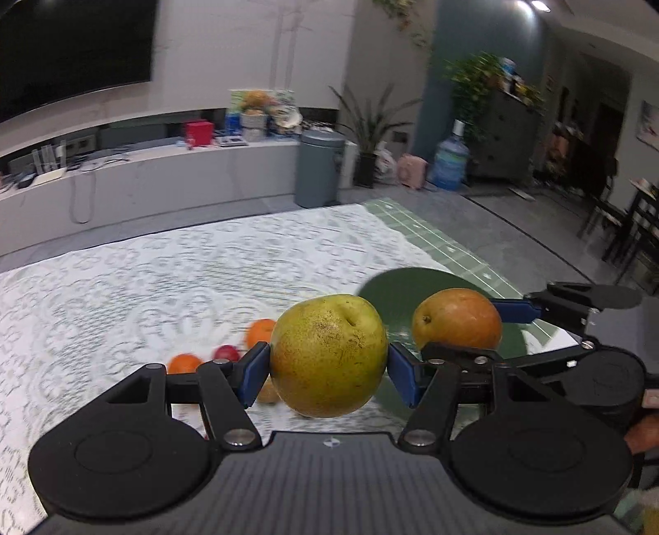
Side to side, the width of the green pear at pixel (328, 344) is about 5 centimeters.
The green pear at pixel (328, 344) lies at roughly 13 centimeters from the camera.
